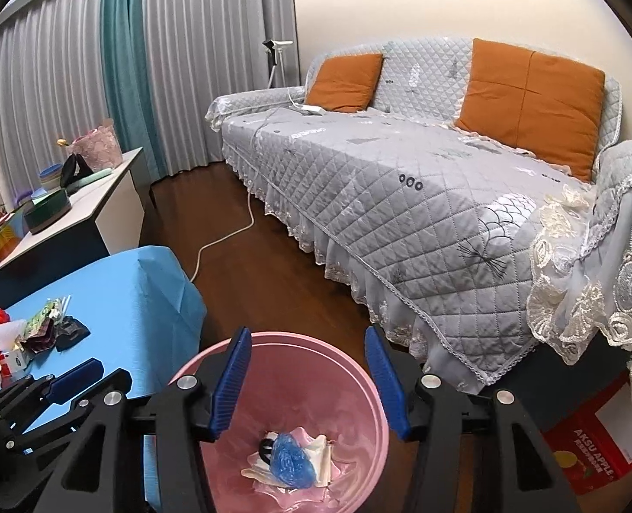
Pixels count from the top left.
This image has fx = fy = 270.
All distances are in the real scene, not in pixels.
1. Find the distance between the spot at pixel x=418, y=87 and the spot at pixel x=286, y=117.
~63.0 centimetres.
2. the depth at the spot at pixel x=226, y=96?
~149.8 centimetres.
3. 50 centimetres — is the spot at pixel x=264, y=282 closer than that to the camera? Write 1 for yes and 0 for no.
0
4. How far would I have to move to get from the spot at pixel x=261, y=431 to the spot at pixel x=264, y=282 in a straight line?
~49.1 centimetres.
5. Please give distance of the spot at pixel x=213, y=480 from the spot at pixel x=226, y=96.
~193.8 centimetres.
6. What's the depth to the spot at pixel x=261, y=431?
~41.7 centimetres.
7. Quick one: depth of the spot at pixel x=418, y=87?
~94.4 centimetres.
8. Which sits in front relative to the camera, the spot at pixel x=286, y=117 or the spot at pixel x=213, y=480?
The spot at pixel x=213, y=480.
